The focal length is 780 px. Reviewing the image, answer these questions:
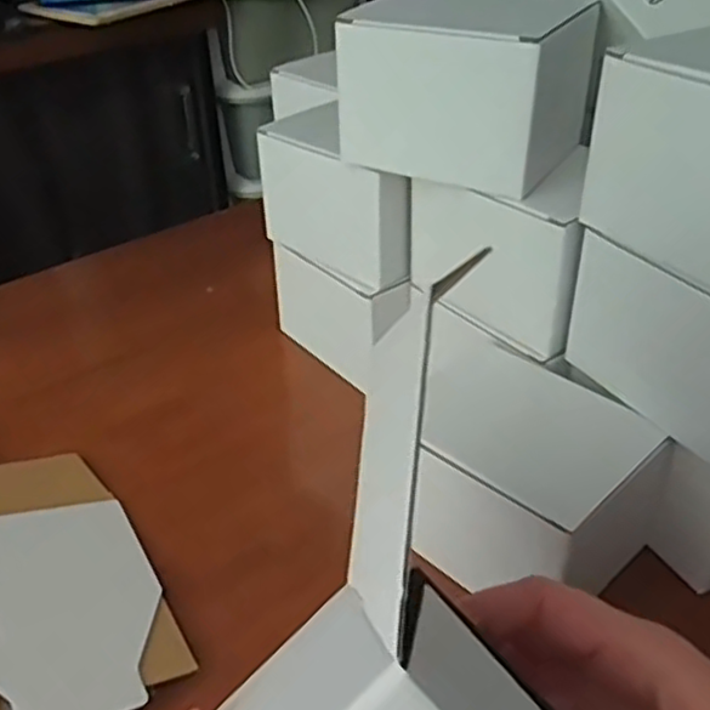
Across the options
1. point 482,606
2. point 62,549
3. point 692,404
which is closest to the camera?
point 482,606

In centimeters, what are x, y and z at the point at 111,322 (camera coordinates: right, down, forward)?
(-20.1, -2.7, 62.9)

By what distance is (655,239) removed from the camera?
353 mm

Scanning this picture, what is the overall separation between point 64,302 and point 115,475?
22.0cm

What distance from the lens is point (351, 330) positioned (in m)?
0.525

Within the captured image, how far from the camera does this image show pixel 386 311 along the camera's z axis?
0.515m

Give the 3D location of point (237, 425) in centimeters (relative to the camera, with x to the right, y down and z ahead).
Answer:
(-8.2, 4.8, 53.4)

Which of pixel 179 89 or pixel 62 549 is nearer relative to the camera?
pixel 62 549

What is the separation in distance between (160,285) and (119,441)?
0.191 metres

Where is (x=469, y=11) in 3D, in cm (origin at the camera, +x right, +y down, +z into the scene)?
(6.8, -20.5, 46.3)

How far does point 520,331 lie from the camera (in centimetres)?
44.5

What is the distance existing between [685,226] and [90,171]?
1.104 metres

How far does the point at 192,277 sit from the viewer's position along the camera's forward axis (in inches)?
26.74

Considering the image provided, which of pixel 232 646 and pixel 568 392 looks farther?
pixel 568 392

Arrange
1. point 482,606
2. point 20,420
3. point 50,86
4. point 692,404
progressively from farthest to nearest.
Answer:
point 50,86 > point 20,420 > point 692,404 > point 482,606

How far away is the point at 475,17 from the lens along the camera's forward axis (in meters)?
0.464

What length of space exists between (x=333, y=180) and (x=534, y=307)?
0.480 feet

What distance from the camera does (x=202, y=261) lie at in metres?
0.700

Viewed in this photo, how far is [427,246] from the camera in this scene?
0.486 meters

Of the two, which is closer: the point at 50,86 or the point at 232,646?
the point at 232,646

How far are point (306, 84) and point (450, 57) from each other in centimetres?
24.3

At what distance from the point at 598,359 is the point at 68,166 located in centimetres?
104.2

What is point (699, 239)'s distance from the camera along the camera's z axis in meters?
0.333
